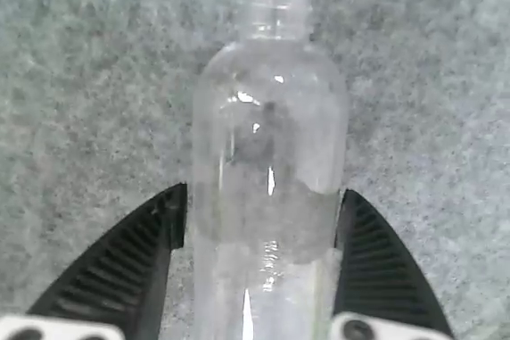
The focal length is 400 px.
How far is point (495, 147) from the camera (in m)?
0.154
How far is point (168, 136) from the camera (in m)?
0.133
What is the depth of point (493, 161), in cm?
15.6
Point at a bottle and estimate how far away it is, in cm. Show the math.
Pixel: (271, 103)
Endpoints: (193, 162), (342, 164)
Span in pixels = √((342 - 193)² + (164 - 162)²) = 149 px
Actual span ≈ 5.1 cm
Distance from the camera = focal length × actual span / span in pixels = 400 × 5.1 / 149 = 13.7 cm
